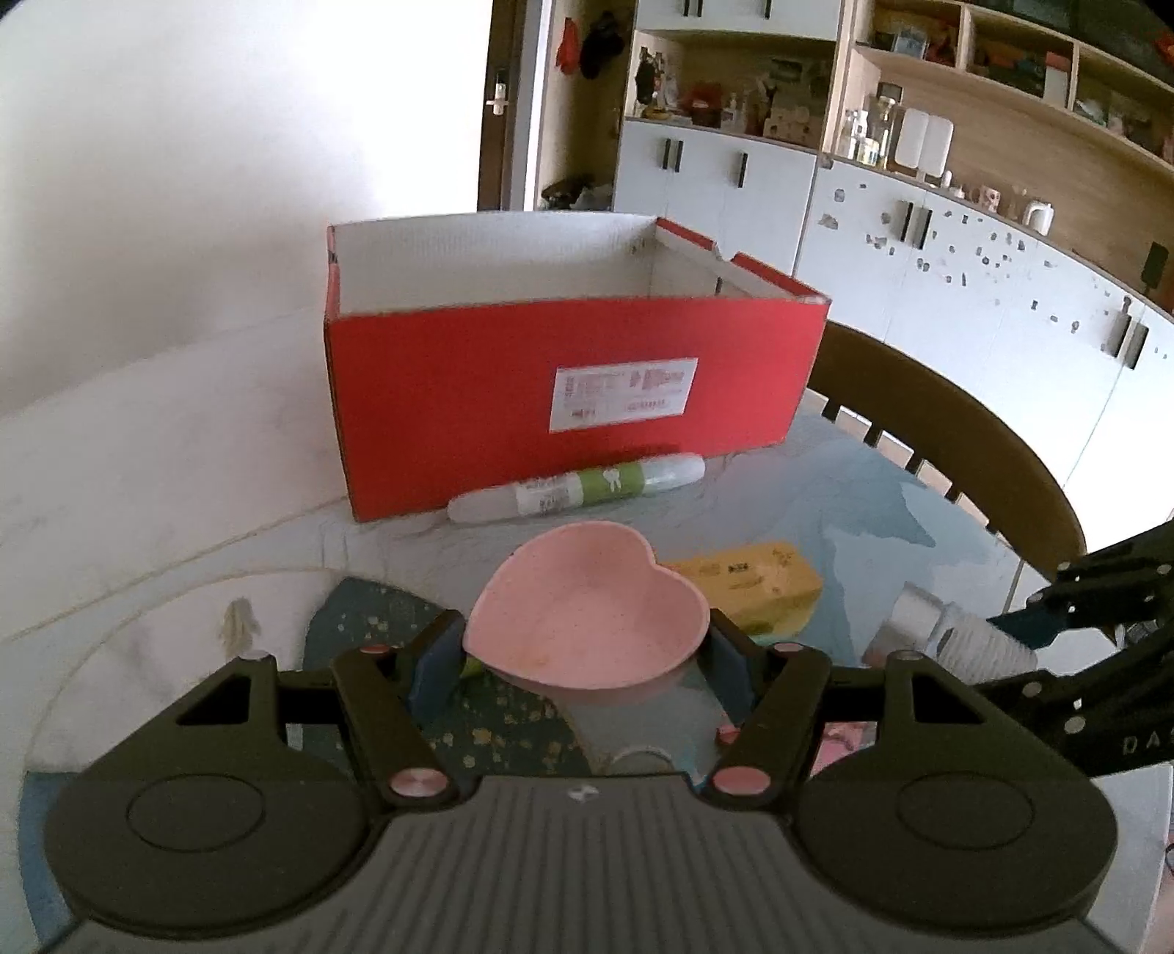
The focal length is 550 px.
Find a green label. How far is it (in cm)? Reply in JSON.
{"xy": [615, 481], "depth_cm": 27.3}
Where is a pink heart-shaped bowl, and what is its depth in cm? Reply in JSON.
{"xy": [588, 617], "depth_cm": 14.9}
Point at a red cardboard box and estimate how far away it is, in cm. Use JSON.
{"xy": [573, 382], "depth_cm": 24.6}
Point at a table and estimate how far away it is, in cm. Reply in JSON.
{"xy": [169, 470], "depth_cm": 26.3}
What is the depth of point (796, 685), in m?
0.085
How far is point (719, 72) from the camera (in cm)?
185.0
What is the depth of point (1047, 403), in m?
1.204
